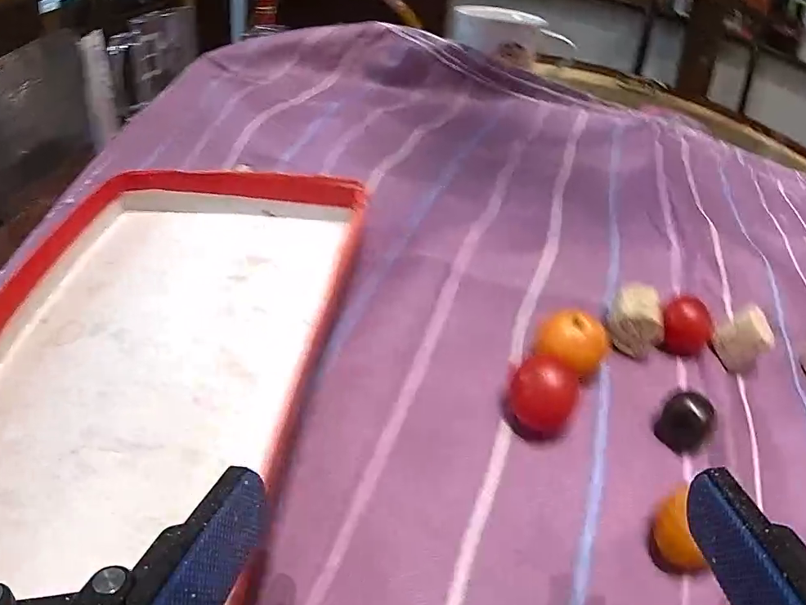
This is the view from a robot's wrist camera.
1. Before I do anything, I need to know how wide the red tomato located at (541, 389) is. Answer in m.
about 0.030 m
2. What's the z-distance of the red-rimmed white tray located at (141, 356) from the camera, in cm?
about 21.1 cm
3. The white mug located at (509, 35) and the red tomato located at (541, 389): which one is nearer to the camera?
the red tomato
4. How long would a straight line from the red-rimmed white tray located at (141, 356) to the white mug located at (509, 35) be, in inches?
about 18.4 in
